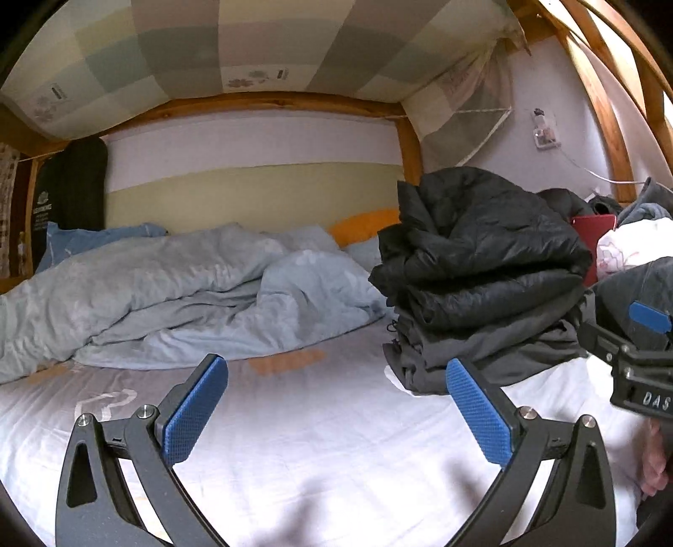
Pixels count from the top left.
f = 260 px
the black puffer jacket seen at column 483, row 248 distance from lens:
22.9 centimeters
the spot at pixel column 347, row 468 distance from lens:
17.3 centimeters
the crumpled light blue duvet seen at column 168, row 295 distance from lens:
52.6 centimeters
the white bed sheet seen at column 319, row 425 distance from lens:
23.6 centimeters
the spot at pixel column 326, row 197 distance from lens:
107.8 centimeters
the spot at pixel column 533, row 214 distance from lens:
23.9 centimeters
